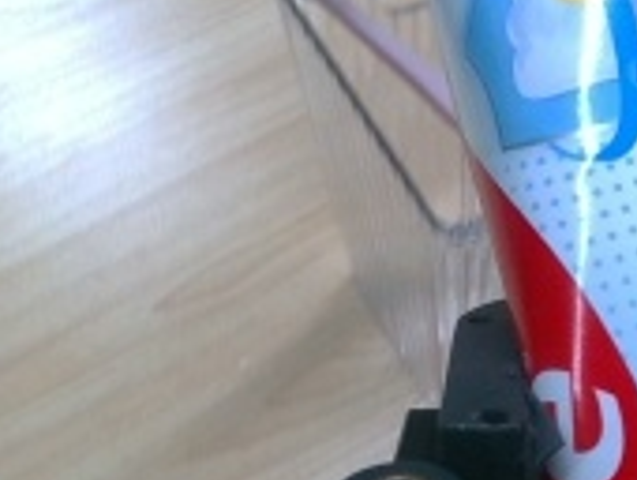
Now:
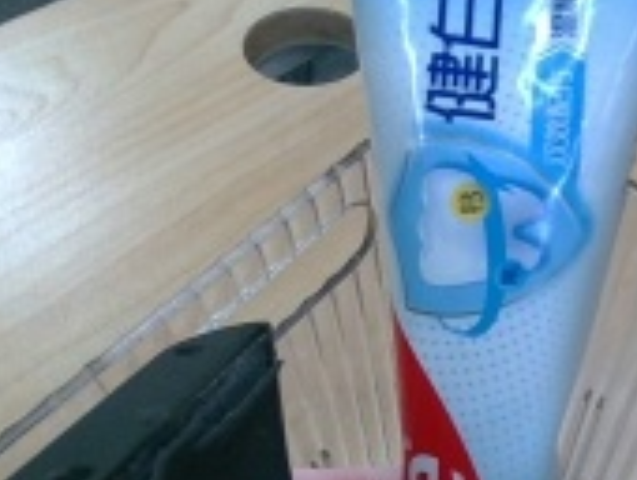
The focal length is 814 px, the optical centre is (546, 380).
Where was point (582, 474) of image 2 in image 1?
hidden
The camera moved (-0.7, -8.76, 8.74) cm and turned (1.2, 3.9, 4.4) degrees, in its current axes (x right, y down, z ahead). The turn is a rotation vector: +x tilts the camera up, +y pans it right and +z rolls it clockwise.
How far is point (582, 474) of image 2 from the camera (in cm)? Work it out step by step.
Match in image 1: hidden, so can't triangulate
Depth by eye ~ 21.9 cm
